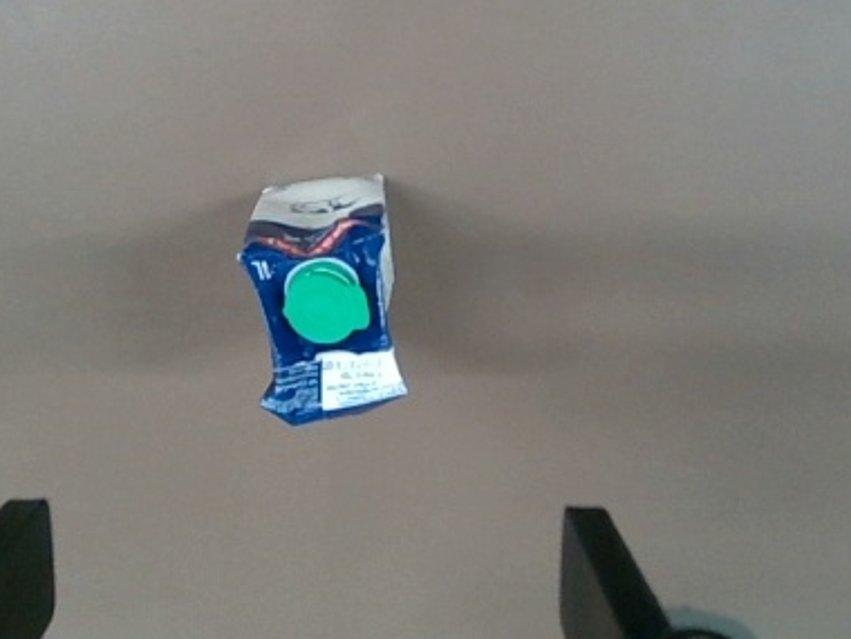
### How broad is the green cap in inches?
1.3in.

